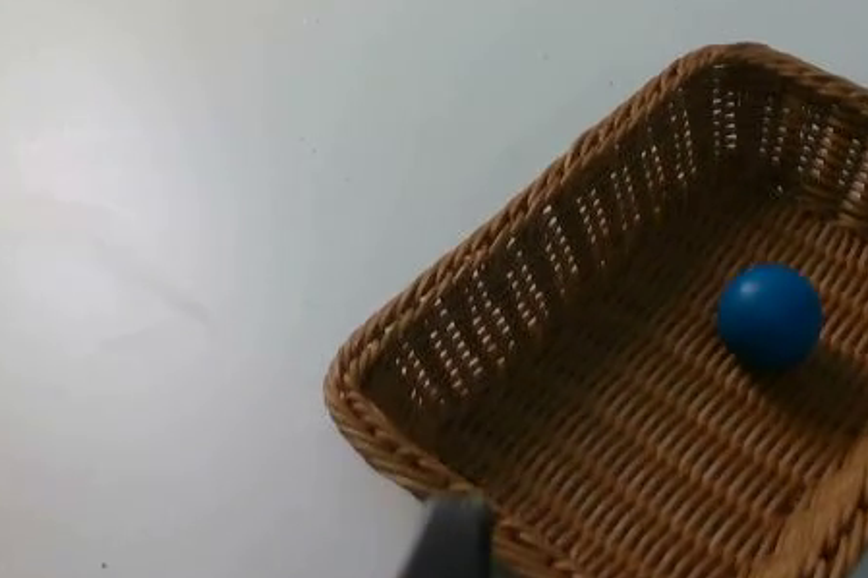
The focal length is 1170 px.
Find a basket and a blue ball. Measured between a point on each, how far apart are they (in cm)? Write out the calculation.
Basket: at (687, 501), depth ~ 47.3 cm
Blue ball: at (770, 316), depth ~ 49.1 cm
Difference in the image plane ~ 8.3 cm
Depth difference = 49.1 - 47.3 = 1.8 cm
Straight-line distance = sqrt(difference in the image plane**2 + depth difference**2) = sqrt(8.3**2 + 1.8**2) = 8.5 cm
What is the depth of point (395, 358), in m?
0.477
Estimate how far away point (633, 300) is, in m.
0.549
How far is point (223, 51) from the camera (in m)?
0.710
